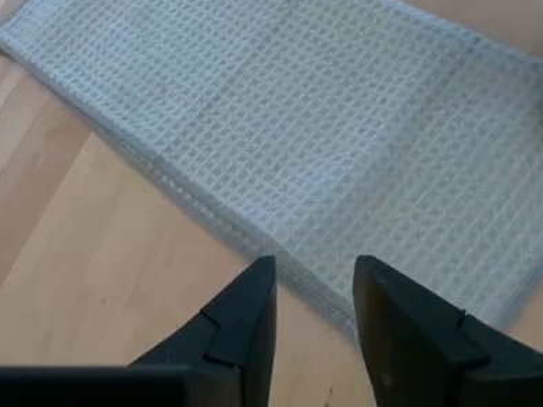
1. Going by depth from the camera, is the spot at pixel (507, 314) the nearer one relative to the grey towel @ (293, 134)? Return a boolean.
true
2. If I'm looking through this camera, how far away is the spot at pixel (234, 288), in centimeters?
8.7 centimeters
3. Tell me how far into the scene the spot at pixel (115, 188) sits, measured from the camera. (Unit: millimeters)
275 millimeters
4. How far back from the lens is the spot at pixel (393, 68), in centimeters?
26.5 centimeters
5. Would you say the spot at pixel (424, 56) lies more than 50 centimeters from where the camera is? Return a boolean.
false
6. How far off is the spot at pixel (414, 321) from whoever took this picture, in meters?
0.074 meters
